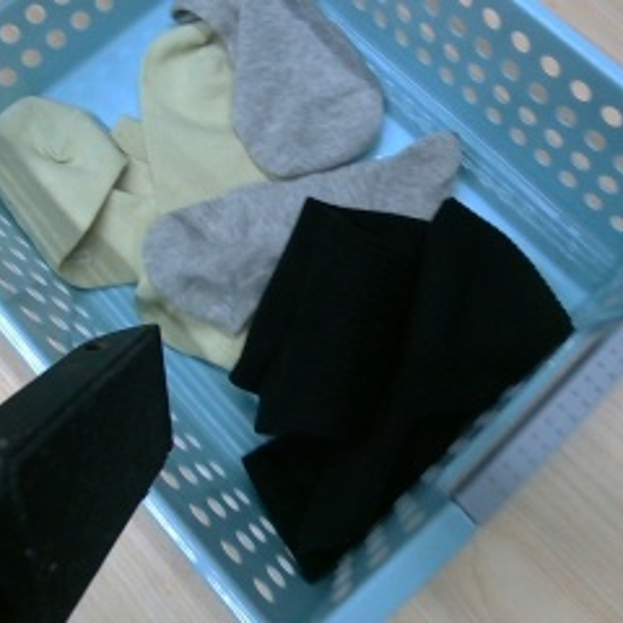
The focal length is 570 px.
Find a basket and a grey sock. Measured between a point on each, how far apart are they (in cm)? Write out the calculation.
Basket: pixel (608, 188), depth: about 23.3 cm
Grey sock: pixel (310, 97), depth: about 27.5 cm
Offset in the image plane: about 13.9 cm
Depth offset = 27.5 - 23.3 = 4.2 cm
Total distance = sqrt(offset in the image plane^2 + depth offset^2) = sqrt(13.9^2 + 4.2^2) = 14.5 cm
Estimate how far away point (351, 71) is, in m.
0.280
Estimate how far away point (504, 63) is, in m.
0.229
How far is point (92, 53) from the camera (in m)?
0.289
